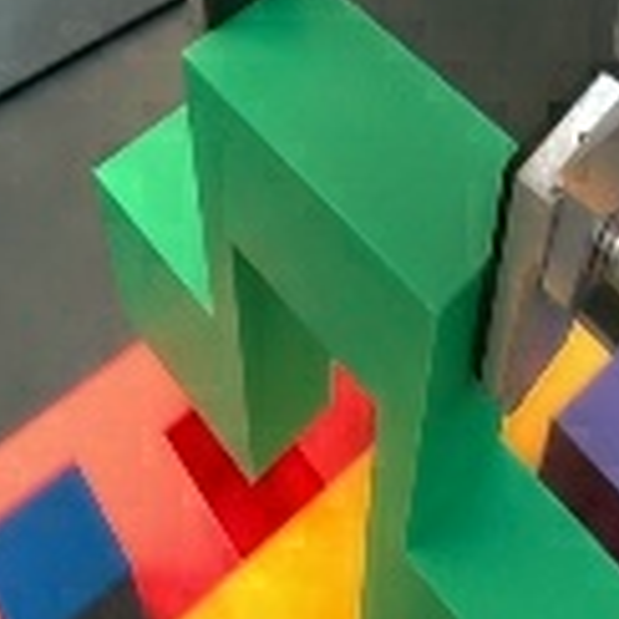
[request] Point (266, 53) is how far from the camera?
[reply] ~14.8 centimetres.
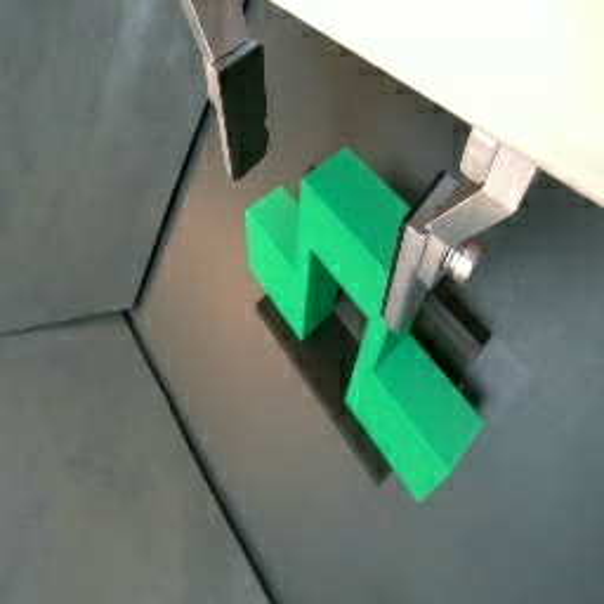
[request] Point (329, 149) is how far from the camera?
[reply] ~26.6 centimetres.
